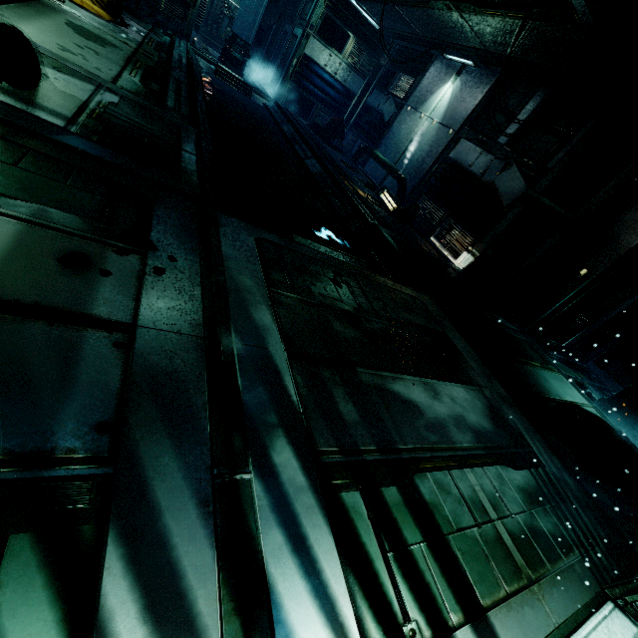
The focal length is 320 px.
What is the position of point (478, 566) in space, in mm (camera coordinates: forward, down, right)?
(1777, 1380, 886)

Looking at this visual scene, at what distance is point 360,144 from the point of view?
14258 mm

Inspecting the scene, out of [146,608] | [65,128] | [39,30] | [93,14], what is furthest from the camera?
[93,14]

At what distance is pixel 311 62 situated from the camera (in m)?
13.3

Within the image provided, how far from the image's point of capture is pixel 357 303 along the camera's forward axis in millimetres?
3377

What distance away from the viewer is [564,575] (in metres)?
2.12

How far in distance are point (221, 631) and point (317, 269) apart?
2874mm

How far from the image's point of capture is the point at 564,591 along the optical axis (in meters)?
2.01

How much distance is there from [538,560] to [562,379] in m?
4.91

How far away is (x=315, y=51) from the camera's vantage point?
509 inches

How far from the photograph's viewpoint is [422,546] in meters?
1.67

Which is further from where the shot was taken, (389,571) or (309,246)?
(309,246)

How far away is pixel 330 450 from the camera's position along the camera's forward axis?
1781 millimetres

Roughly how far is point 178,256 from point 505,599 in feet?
9.42

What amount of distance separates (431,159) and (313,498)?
11.4 meters

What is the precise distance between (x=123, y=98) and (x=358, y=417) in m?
4.65

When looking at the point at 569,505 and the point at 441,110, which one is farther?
the point at 441,110

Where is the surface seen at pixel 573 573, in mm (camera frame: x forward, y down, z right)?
(2178, 1739, 1739)

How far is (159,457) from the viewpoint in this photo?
1295 millimetres

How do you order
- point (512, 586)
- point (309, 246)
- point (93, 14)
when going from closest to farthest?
point (512, 586), point (309, 246), point (93, 14)

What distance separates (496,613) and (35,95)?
16.3 ft

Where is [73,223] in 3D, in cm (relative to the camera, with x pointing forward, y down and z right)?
(194, -58, -150)
